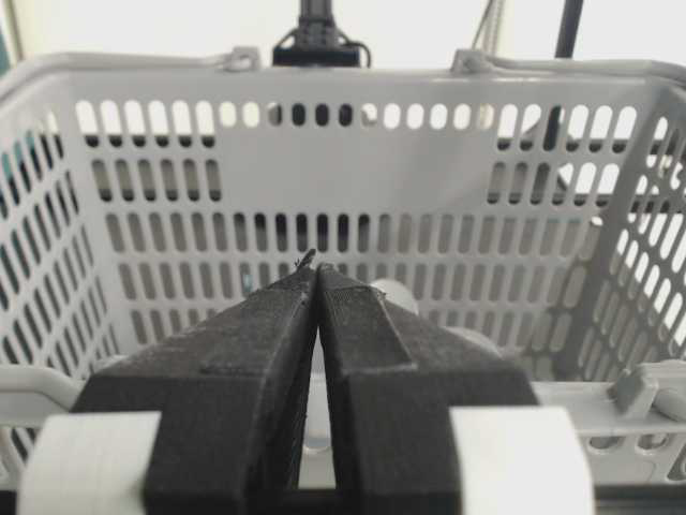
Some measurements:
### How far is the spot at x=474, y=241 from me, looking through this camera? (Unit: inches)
The spot at x=474, y=241 sits about 21.7 in away.

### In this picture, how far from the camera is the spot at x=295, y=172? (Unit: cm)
Close to 52.4 cm.

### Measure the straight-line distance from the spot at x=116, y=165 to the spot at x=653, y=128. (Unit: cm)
Somewhere around 39.9 cm.

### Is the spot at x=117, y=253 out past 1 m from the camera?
No

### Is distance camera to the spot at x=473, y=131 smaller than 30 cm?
No

